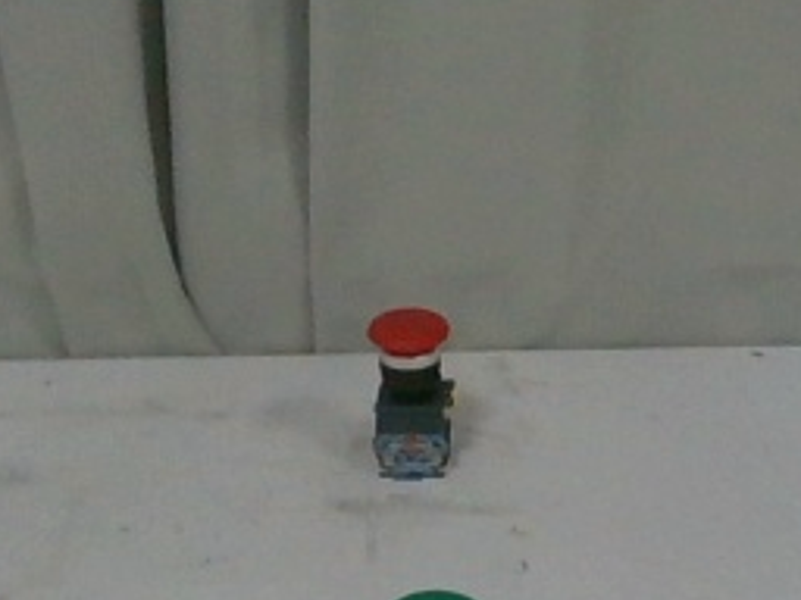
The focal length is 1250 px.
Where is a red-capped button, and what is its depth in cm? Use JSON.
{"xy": [405, 329], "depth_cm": 57.0}
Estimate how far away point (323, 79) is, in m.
0.596
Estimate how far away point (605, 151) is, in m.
0.622
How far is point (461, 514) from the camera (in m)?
0.571
